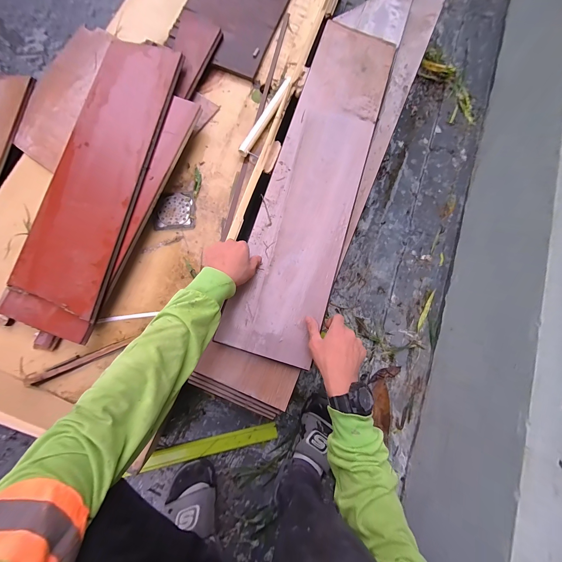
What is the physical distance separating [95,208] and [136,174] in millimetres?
120

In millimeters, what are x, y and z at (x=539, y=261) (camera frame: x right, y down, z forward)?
(467, -34, 449)

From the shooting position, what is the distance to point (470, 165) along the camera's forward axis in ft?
2.46

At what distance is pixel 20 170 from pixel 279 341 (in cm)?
74.5

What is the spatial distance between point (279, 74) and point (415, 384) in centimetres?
92.8

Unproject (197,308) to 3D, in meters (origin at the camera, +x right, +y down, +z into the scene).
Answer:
(-0.120, 0.040, 0.356)

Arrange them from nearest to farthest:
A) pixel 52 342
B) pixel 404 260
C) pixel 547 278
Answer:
pixel 547 278 → pixel 52 342 → pixel 404 260

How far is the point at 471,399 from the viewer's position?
1.615 ft

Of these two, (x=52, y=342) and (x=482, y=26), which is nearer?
(x=52, y=342)

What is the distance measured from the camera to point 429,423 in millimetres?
571

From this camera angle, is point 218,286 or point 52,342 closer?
point 218,286

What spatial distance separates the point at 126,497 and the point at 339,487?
28.0 centimetres

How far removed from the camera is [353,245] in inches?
27.26

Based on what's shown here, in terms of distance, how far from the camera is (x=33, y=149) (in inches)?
23.85

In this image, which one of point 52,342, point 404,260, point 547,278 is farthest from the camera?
point 404,260

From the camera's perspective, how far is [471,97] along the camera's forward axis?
79.8 cm

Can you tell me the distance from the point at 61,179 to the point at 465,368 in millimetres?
998

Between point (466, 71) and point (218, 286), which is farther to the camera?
point (466, 71)

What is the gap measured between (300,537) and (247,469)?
1.094 feet

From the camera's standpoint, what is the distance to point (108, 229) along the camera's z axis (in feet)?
1.81

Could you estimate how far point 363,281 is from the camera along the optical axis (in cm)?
67.9

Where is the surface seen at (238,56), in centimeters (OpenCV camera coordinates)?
(-12.0, -62.6, 69.5)

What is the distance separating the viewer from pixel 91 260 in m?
0.55
